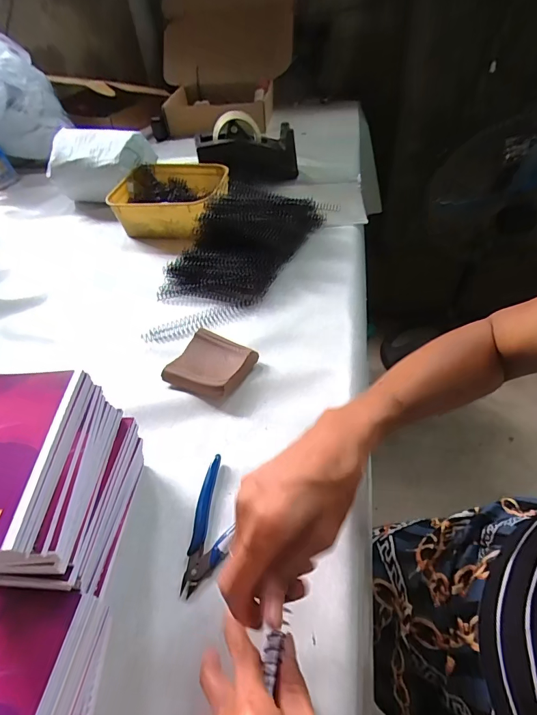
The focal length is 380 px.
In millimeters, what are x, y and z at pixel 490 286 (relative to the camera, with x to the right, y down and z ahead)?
(838, -269, 1429)

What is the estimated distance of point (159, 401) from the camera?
17.46 inches

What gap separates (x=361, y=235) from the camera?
0.655 metres

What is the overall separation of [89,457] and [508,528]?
410 millimetres

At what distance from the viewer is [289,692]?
205 mm

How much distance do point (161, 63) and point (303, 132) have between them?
0.661 meters

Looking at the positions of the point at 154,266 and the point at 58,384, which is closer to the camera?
the point at 58,384

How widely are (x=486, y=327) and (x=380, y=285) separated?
4.200ft

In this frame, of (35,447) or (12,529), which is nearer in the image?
(12,529)

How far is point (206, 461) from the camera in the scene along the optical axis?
0.387m

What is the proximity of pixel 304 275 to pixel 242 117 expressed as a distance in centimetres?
40.7

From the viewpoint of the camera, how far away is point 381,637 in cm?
41.3

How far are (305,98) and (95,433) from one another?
122.8 centimetres

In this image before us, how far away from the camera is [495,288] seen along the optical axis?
1443mm

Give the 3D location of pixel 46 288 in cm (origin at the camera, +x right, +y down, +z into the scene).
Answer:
(-40.0, -12.4, 68.3)

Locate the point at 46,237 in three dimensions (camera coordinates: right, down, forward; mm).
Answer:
(-443, -239, 757)

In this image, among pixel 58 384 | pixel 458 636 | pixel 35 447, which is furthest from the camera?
pixel 458 636

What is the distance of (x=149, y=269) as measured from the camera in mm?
626

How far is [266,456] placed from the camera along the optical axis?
387 millimetres

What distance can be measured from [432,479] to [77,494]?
1.309 metres

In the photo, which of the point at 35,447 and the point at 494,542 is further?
the point at 494,542

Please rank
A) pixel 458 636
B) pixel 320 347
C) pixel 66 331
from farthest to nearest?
pixel 66 331
pixel 320 347
pixel 458 636

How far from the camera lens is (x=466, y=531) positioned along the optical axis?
1.381ft
